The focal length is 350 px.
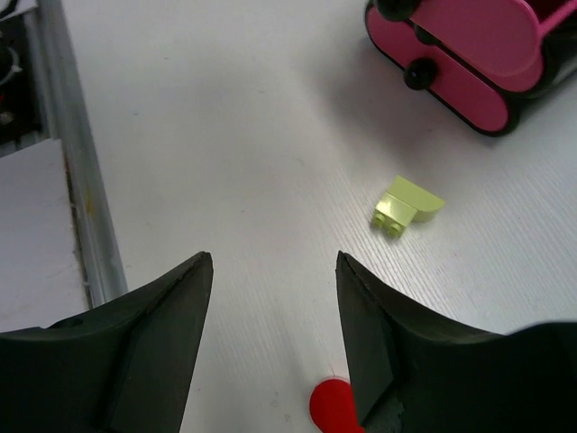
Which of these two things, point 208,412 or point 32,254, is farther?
point 32,254

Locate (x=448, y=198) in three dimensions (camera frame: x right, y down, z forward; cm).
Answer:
(15.1, -2.3, 33.3)

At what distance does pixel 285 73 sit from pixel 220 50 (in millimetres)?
93

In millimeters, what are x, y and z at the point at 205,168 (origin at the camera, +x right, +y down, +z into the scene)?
(-90, -58, 380)

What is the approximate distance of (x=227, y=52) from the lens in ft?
1.406

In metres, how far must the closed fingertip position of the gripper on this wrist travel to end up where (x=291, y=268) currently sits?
0.185

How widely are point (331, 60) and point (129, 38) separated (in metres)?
0.271

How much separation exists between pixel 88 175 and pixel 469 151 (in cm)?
41.3

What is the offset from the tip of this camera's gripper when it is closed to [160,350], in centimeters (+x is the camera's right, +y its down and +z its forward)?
(-2.7, 1.7, -5.8)

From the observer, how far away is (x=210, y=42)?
1.435 feet

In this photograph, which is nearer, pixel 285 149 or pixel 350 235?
pixel 350 235

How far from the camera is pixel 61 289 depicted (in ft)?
1.157

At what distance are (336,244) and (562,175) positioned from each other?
0.219 meters

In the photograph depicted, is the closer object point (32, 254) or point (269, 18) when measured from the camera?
point (32, 254)

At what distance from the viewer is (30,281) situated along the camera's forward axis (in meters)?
0.360

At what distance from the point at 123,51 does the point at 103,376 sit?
0.496m

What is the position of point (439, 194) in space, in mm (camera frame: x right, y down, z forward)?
(144, -26, 335)

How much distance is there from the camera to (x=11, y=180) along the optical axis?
40.6 cm

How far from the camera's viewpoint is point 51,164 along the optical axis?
0.405 m

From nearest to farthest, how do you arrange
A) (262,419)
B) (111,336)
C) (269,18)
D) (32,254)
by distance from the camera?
(111,336) → (262,419) → (32,254) → (269,18)

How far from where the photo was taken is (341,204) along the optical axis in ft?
1.133

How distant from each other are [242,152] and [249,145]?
0.011 metres

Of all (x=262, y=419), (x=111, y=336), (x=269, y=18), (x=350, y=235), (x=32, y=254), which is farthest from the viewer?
(x=269, y=18)

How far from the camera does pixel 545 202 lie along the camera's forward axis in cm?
31.9

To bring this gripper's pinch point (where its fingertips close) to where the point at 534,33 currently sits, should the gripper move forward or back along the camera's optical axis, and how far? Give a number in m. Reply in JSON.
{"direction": "forward", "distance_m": 0.037}

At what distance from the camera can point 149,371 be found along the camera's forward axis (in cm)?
8.5

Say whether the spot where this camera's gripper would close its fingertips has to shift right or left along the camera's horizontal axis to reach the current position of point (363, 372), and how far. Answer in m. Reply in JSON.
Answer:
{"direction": "right", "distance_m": 0.028}
